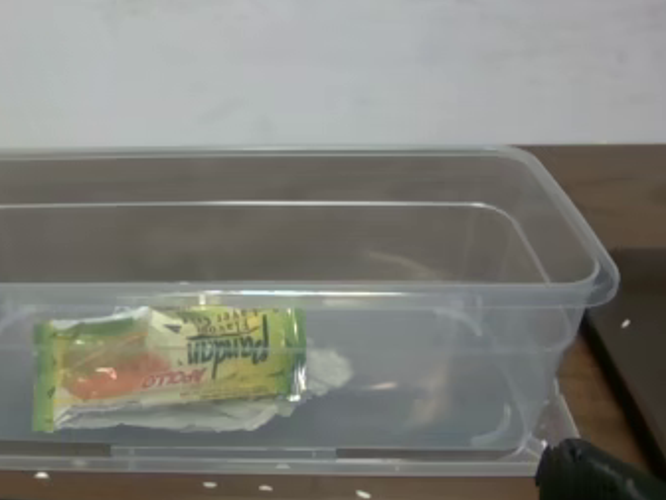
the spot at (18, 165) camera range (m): 0.338
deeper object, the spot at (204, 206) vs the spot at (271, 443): spot at (204, 206)
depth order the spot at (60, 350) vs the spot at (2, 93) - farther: spot at (2, 93)
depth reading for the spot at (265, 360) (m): 0.274
